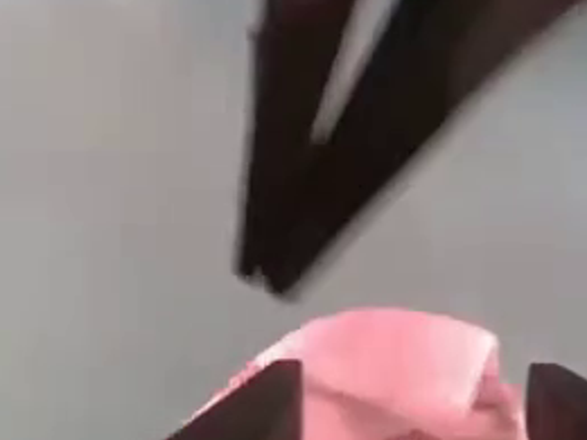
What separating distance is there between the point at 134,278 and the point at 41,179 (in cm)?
5.0

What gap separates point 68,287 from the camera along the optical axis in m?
0.21

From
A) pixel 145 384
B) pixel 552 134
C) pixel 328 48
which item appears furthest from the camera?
pixel 552 134

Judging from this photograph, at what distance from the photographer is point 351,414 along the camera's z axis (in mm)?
146

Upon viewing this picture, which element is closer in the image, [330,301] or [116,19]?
[330,301]

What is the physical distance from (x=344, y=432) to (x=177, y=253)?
0.09 meters

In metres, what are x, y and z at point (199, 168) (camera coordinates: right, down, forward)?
(-0.030, -0.017, 0.246)

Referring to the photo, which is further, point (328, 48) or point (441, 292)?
point (441, 292)

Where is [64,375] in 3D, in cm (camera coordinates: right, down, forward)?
(-5.7, 3.9, 18.6)

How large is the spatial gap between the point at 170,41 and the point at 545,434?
0.23 metres

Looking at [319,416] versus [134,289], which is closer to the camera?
[319,416]

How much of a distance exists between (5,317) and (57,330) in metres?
0.01

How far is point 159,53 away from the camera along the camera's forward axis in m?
0.29

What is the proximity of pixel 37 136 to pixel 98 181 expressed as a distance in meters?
0.03

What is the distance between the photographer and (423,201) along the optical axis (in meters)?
0.23

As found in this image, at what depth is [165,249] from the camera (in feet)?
0.72

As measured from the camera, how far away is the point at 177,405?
0.598 ft

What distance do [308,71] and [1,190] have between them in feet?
0.49

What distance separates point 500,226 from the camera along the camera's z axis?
22.3 cm

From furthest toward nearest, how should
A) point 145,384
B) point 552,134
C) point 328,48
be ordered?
1. point 552,134
2. point 145,384
3. point 328,48

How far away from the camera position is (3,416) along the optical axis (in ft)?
0.58

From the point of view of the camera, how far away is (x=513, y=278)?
8.19 inches

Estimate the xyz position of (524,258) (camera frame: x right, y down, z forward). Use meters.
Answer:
(0.069, 0.012, 0.215)
